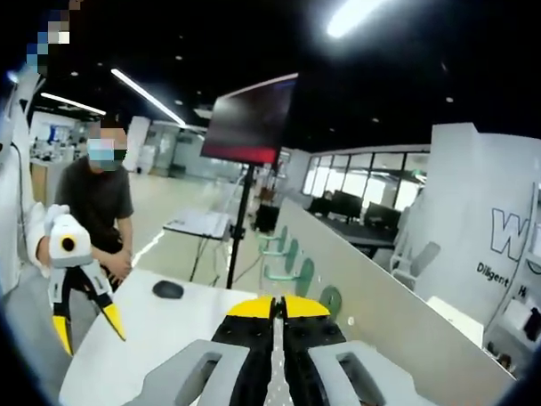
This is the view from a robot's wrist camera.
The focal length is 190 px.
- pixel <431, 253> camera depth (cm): 147
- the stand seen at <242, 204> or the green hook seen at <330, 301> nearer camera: green hook
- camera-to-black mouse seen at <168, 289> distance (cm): 45
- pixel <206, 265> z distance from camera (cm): 225
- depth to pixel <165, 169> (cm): 514
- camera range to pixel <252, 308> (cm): 9
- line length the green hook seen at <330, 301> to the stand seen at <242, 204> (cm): 77
